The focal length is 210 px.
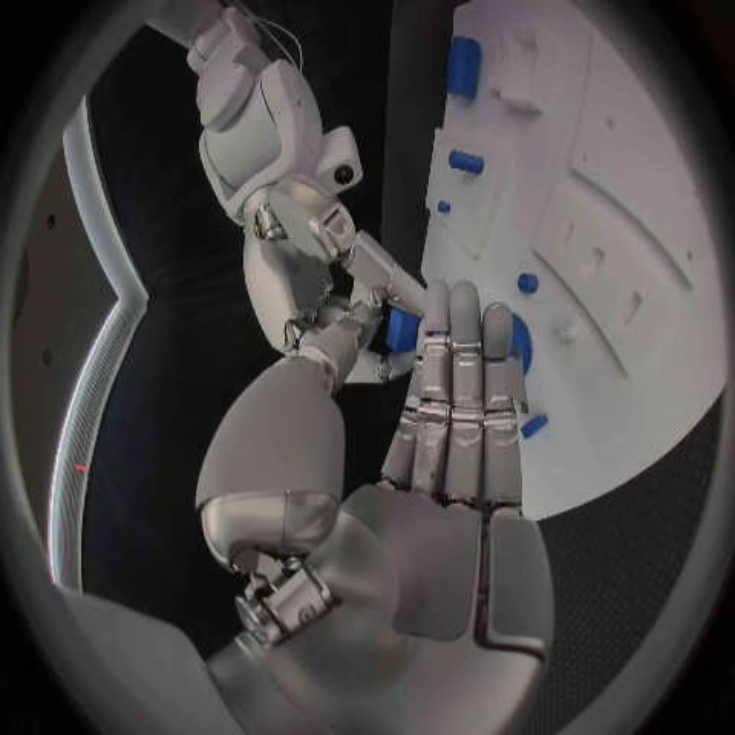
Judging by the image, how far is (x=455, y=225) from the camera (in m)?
0.23

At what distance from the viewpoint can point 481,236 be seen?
0.19 metres

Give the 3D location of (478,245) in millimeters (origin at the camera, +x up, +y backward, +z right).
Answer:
(109, -200, 119)

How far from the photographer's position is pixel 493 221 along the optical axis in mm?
169

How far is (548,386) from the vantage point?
0.14 m

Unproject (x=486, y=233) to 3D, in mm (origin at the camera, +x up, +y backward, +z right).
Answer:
(113, -184, 120)

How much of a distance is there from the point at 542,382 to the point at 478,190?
0.549 ft

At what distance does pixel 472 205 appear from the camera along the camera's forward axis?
0.627 ft

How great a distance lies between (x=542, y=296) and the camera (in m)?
0.14

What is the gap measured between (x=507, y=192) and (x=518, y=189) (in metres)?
0.01

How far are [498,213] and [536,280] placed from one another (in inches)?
2.65

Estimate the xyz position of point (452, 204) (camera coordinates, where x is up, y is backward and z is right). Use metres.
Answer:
(0.165, -0.223, 0.102)

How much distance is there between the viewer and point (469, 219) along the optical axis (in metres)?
0.20

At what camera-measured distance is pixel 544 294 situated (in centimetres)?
13.3

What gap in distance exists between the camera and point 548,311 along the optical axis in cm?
13.2
